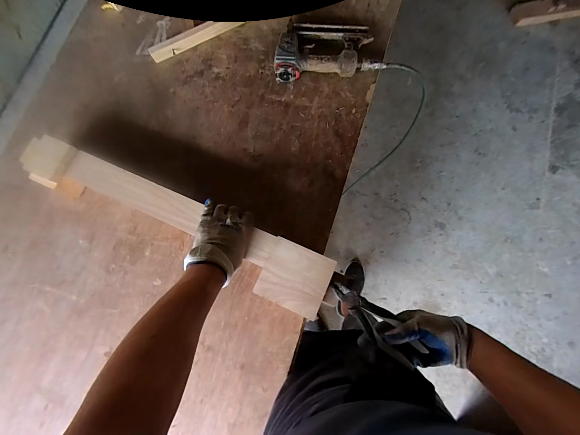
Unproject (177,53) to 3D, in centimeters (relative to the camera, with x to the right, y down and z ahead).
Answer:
(-28.7, -41.7, 65.8)

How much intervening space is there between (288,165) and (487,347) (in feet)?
1.613

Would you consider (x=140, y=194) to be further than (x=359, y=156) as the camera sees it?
No

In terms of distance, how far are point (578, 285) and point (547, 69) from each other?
1.074m

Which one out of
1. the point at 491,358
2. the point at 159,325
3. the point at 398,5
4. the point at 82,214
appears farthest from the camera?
the point at 398,5

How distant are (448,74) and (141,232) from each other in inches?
63.78

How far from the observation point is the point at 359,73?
2.090 feet

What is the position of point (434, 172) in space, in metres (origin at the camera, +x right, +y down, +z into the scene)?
(0.733, -0.226, 1.309)

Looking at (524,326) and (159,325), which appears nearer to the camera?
(159,325)

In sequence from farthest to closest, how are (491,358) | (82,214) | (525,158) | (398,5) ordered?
1. (525,158)
2. (398,5)
3. (82,214)
4. (491,358)

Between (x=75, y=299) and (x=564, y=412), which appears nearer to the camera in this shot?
(x=564, y=412)

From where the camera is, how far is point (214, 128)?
627mm

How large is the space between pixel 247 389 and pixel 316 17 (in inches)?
34.62

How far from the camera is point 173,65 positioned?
657 mm

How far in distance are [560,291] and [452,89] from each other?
108.4 centimetres

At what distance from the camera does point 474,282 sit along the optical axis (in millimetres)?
1212

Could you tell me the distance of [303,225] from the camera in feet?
1.897

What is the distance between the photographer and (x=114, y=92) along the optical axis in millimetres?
645

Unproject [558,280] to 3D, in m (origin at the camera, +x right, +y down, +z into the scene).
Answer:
(1.197, 0.283, 1.149)

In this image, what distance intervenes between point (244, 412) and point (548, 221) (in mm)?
1514

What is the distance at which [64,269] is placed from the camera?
579 millimetres

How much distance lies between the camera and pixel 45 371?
0.554m

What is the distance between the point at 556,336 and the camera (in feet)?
3.705
